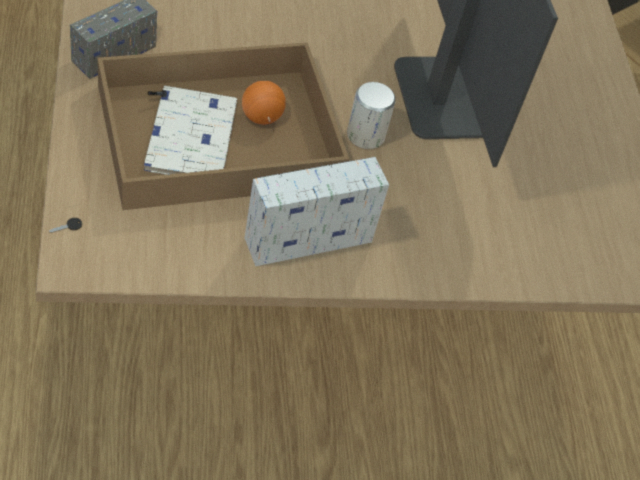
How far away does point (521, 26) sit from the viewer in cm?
179.5

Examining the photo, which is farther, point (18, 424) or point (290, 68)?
point (18, 424)

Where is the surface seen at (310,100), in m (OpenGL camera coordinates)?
(-0.018, 0.269, -2.131)

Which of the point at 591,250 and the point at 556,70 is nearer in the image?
the point at 591,250

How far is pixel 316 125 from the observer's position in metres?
2.10

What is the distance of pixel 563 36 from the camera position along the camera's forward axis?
2368mm

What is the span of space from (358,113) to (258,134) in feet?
0.63

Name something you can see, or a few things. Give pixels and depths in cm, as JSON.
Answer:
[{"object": "book", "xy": [190, 132], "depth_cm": 202.3}, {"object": "monitor", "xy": [488, 66], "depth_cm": 194.5}]

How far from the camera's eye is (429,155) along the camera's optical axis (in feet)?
6.89

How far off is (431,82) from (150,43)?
1.814 ft

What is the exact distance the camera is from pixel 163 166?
1.97 meters

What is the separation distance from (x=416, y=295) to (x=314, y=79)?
47.5cm

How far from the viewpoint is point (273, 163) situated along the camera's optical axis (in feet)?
6.65

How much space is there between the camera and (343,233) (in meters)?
1.90

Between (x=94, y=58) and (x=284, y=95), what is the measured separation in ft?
1.18

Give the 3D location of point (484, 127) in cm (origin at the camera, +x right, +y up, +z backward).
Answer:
(29.4, 20.1, -197.6)

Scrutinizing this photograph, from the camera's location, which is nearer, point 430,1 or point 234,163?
point 234,163

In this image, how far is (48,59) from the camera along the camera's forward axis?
10.446 ft
